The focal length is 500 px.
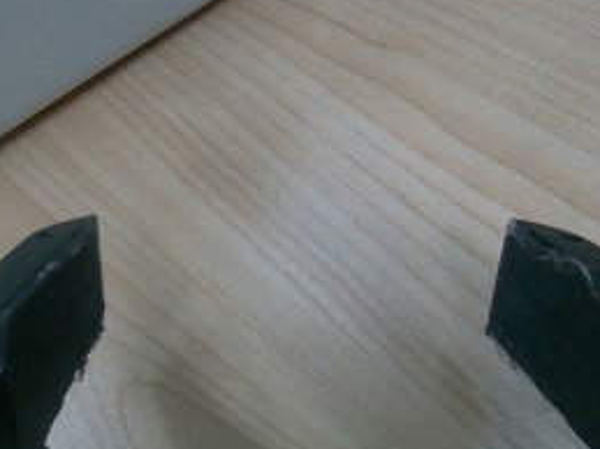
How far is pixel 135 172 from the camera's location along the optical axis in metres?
0.144

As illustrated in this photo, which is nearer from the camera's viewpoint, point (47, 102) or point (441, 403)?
point (441, 403)

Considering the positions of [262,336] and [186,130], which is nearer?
[262,336]

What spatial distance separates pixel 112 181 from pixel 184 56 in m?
0.055

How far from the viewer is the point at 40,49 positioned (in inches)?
5.41

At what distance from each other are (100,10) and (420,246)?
0.115 m

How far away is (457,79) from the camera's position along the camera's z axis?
0.538 ft

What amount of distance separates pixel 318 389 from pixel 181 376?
1.23 inches

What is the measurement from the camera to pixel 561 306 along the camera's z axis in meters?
0.083

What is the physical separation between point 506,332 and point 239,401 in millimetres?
57

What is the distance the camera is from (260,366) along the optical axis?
0.377ft

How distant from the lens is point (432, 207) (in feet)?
0.453

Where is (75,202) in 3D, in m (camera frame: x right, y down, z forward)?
(-0.065, -0.006, 0.138)

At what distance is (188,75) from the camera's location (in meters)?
0.165

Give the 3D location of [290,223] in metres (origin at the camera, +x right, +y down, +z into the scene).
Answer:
(-0.003, 0.000, 0.135)

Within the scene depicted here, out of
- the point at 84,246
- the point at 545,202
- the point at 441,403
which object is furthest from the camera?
the point at 545,202

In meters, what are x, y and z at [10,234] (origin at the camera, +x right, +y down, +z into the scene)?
(-0.081, 0.003, 0.132)

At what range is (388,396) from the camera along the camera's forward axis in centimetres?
11.2

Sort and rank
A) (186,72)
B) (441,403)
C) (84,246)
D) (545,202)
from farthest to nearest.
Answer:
1. (186,72)
2. (545,202)
3. (441,403)
4. (84,246)

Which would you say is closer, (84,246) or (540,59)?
(84,246)

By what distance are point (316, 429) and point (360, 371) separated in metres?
0.016

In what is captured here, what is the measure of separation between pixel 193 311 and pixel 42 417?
0.053 meters

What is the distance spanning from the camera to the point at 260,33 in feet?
0.578
